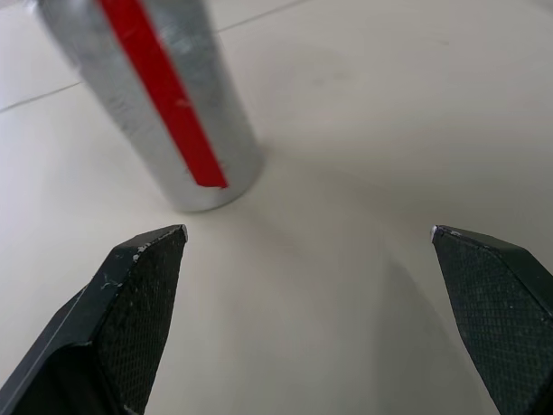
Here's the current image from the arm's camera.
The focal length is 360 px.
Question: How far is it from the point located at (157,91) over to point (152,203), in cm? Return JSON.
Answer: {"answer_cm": 5.5}

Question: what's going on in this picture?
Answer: a silvery cylinder with a red stripe stands on a pale surface, with two dark gripper fingers reaching in from the bottom corners.

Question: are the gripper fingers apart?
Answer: yes, they're wide open

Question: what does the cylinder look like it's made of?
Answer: metal, by the look of it

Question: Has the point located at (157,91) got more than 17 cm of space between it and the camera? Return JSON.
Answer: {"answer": false}

